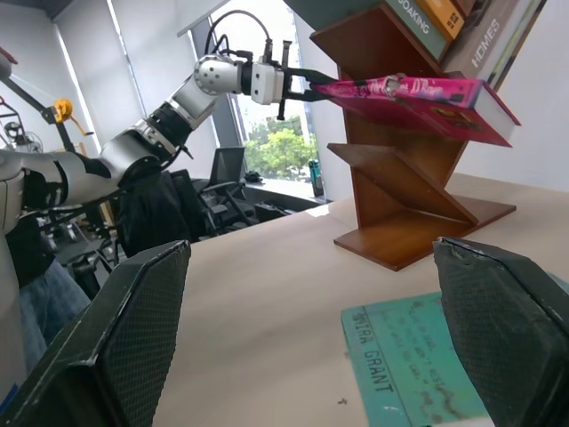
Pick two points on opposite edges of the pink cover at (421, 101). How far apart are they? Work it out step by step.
Actual size: about 24.7 cm
Edges: (313, 85), (514, 116)
Apparent size = sqrt((514 - 313)^2 + (116 - 85)^2) = 203 px
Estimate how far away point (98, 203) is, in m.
0.467
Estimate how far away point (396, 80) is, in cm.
39.4
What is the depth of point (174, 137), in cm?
51.8
